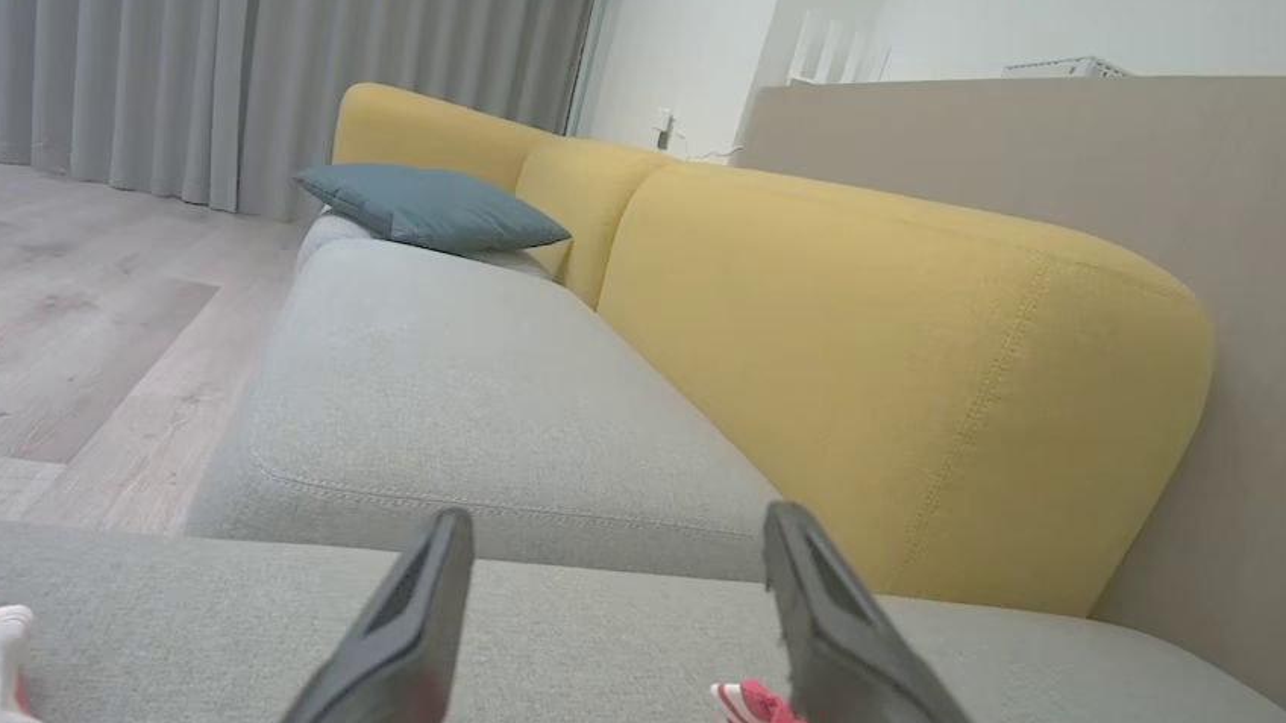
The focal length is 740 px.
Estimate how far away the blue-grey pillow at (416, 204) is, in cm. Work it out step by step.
Actual span ≈ 64.7 cm
Edge pixels: (297, 179), (568, 238)
Span in the image = √((568 - 297)² + (238 - 179)²) = 277 px
Distance from the camera = focal length · actual span / span in the image = 740 · 64.7 / 277 = 172.8 cm
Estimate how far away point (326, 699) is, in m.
0.073
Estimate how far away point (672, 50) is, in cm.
232.4
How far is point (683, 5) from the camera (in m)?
2.303
